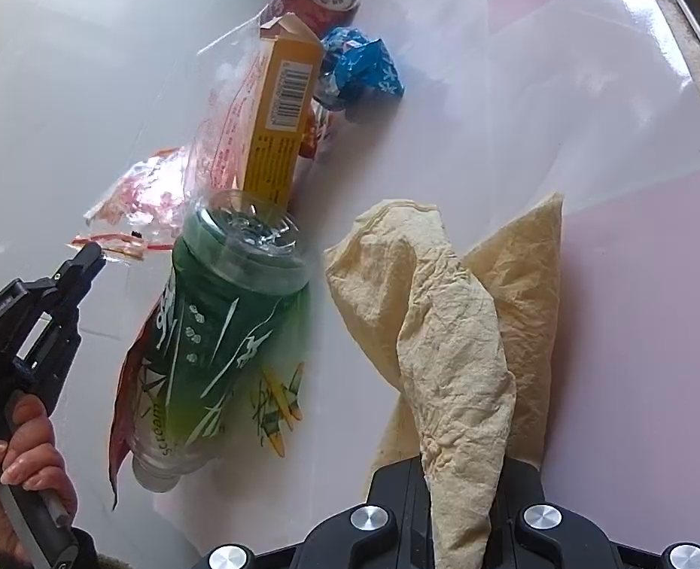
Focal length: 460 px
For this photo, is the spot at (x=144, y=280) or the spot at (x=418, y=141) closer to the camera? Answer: the spot at (x=418, y=141)
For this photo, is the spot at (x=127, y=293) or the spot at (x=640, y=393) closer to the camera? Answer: the spot at (x=640, y=393)
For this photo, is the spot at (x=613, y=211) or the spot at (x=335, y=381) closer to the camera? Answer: the spot at (x=613, y=211)
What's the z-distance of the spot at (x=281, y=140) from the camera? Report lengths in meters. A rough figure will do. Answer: 0.25 m
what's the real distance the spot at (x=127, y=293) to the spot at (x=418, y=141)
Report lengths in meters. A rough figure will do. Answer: 0.51 m
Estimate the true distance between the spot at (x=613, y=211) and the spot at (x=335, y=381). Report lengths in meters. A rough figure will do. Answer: 0.13 m
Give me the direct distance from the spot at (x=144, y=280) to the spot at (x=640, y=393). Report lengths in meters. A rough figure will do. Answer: 0.61 m
